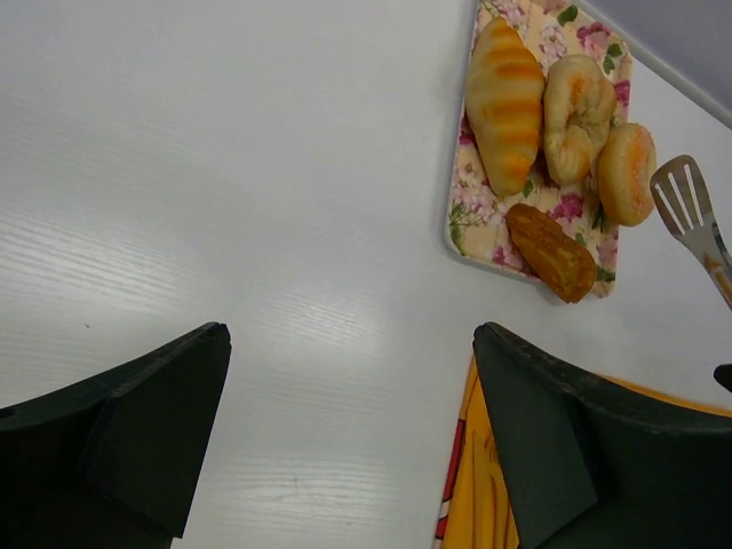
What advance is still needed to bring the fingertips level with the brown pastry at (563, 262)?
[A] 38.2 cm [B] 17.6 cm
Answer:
B
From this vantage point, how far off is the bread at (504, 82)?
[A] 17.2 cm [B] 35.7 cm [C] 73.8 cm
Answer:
B
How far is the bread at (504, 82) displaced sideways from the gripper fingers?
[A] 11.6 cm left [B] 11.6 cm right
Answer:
B
